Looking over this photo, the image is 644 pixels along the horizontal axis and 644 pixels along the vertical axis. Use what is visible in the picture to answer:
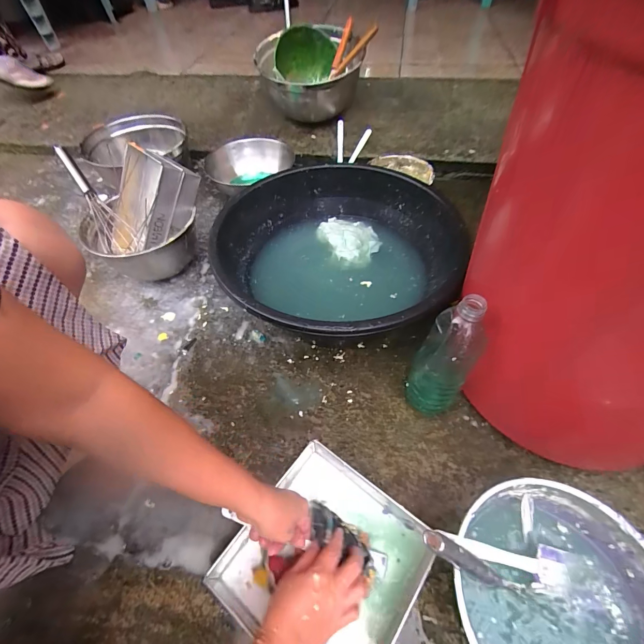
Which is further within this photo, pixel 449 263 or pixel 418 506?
pixel 449 263

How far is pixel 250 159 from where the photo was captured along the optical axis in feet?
3.171

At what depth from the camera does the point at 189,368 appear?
620 millimetres

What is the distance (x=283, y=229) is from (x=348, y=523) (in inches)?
23.66

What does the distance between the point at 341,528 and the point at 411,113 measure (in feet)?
3.613

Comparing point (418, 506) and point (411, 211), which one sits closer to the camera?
point (418, 506)

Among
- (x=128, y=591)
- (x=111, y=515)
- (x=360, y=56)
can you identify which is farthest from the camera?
(x=360, y=56)

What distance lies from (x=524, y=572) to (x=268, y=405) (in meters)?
0.400

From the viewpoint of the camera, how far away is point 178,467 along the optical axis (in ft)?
1.037

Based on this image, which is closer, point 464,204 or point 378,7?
point 464,204

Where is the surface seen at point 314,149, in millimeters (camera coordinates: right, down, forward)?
(-22, -502, 969)

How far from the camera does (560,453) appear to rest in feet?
1.537

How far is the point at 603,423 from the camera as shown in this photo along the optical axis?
1.336 feet

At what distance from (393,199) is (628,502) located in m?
0.647

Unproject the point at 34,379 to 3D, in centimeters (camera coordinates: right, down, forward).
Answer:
(-20.2, 4.0, 23.3)

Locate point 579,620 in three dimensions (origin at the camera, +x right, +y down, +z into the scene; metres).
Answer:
(0.271, 0.314, 0.351)

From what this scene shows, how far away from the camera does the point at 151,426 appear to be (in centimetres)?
30.5

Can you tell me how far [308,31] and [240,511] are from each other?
1.106 metres

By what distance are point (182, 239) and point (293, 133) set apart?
546 mm

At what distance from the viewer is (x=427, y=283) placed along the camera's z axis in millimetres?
647

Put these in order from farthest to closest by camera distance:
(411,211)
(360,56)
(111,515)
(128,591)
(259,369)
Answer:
(360,56) > (411,211) > (259,369) > (111,515) > (128,591)

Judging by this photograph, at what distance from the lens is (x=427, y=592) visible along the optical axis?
1.366 ft

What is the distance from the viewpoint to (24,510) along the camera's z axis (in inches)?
12.42
